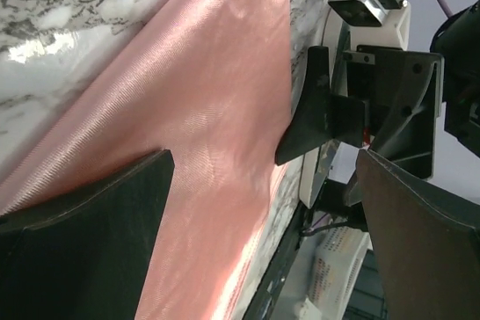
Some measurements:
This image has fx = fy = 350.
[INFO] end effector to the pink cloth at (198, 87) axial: 0.03 metres
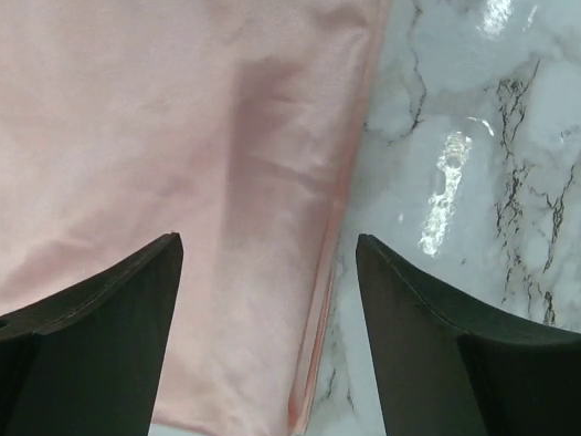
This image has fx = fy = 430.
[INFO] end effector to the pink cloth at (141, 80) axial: 0.08 metres
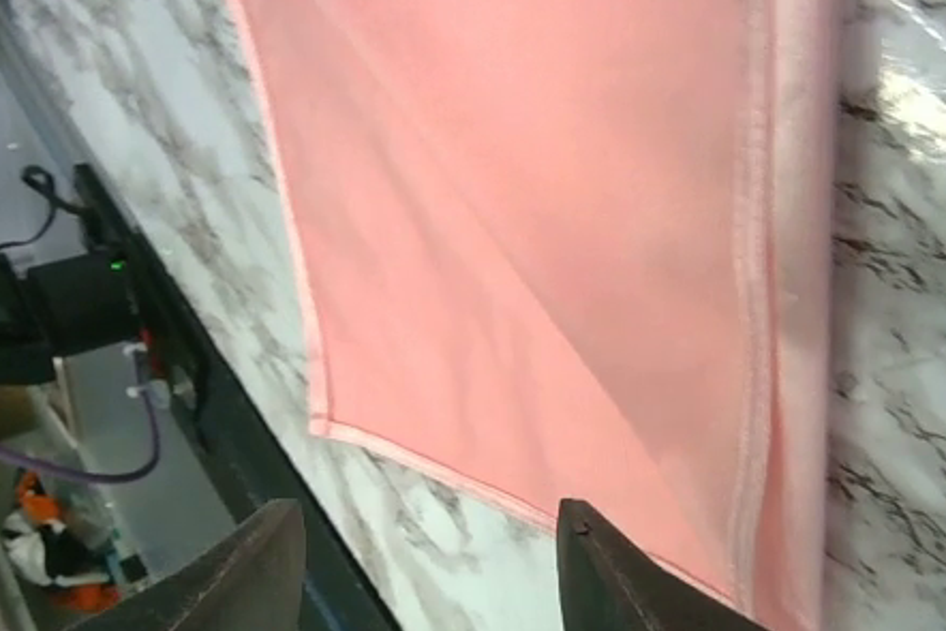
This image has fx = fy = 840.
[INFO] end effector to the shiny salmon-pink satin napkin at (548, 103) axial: 0.11 metres
